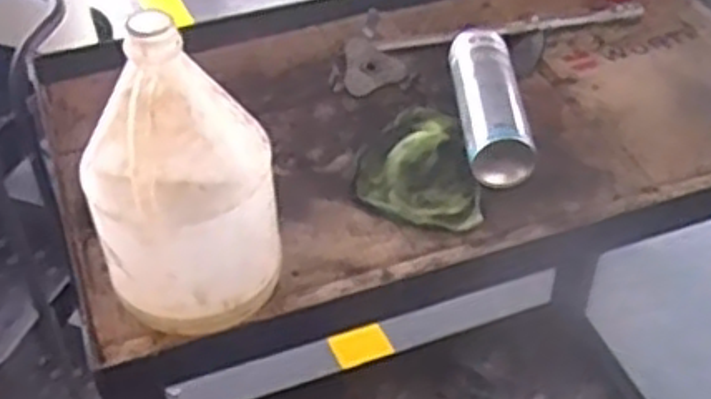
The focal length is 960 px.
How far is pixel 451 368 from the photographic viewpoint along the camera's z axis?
5.423 ft

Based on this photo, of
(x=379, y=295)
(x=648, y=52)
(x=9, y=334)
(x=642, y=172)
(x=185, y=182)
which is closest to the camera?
(x=185, y=182)

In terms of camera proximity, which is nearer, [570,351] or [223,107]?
[223,107]

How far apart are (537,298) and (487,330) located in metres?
0.105

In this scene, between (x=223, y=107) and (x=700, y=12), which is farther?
(x=700, y=12)

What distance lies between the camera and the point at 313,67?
1106 millimetres

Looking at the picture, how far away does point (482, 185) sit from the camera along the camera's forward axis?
3.071 feet

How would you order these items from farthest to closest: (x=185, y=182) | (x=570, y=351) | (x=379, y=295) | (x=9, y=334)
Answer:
(x=570, y=351) > (x=9, y=334) > (x=379, y=295) > (x=185, y=182)

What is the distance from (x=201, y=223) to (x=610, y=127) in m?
0.490

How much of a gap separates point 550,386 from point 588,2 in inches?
28.35

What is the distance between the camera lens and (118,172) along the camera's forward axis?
2.343ft

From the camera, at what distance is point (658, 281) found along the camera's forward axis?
72.36 inches

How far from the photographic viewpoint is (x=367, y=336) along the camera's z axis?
1.690m

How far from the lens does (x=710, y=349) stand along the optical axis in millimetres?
1780

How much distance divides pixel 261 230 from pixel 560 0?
1.954 feet

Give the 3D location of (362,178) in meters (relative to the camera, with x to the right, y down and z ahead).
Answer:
(0.008, -0.021, 0.950)

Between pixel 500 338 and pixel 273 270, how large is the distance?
92.4 cm

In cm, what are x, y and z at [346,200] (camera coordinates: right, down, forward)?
(-0.9, 0.1, 93.8)

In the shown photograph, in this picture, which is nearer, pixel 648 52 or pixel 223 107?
pixel 223 107

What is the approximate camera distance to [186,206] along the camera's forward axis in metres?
0.718

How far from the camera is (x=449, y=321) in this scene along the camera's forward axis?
66.79 inches

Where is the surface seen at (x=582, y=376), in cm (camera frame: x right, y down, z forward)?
(38.8, 30.3, 162.2)

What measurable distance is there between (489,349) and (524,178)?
0.782 meters
